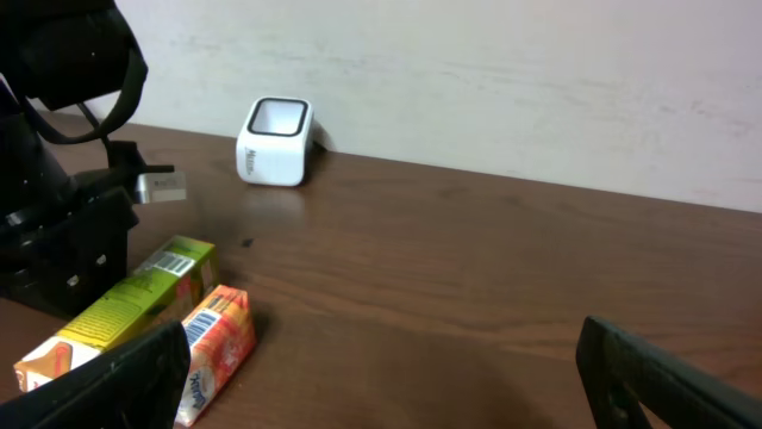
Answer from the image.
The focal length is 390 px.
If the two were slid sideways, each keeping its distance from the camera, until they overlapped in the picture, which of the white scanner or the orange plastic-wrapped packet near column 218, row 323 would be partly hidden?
The white scanner.
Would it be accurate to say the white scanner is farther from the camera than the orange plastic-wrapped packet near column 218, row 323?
Yes.
